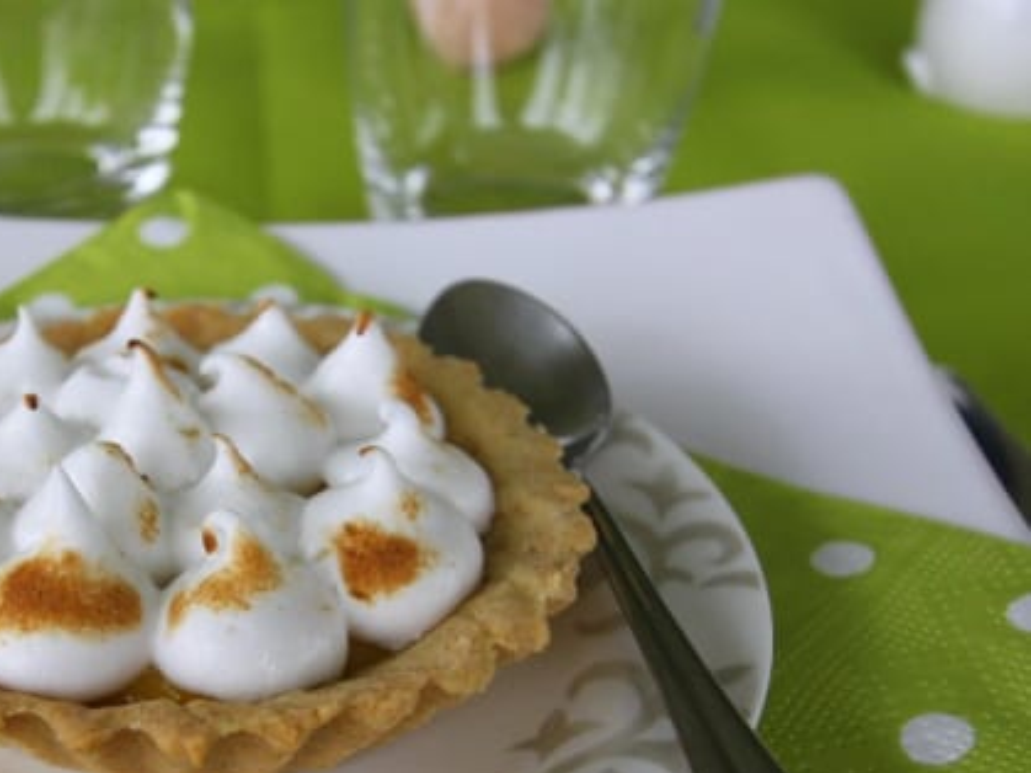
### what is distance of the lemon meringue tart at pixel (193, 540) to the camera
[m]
0.372 metres, roughly.

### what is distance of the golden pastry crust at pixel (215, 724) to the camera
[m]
0.347 metres, roughly.

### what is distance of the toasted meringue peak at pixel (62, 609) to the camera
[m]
0.355 metres, roughly.

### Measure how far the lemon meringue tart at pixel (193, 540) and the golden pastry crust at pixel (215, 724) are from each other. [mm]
I get 35 millimetres.

